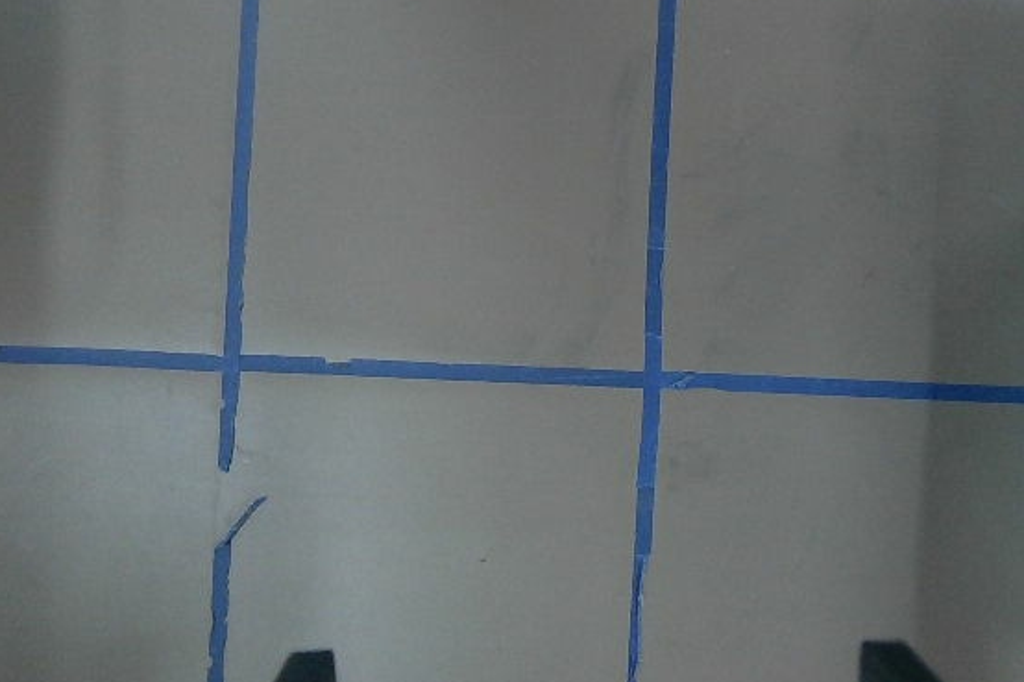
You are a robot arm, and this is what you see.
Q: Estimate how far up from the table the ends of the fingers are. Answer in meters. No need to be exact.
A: 0.34 metres
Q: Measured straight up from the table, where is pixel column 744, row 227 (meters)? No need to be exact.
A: 0.00 metres
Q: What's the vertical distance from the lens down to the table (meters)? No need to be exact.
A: 0.50 metres
